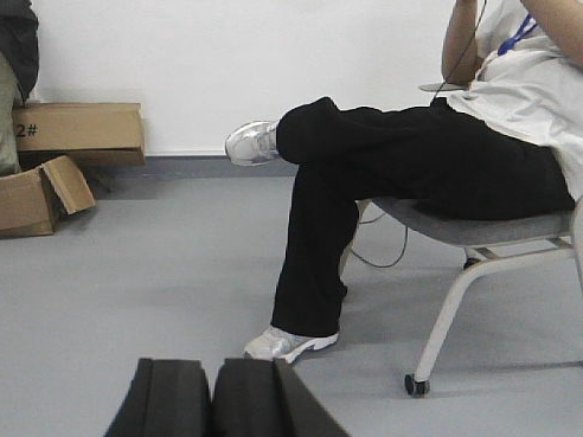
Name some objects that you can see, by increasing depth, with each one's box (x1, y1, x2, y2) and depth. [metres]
- white sneaker: [225, 121, 280, 166]; 1.446 m
- white sneaker: [244, 326, 338, 364]; 1.497 m
- brown cardboard box: [13, 103, 145, 166]; 2.266 m

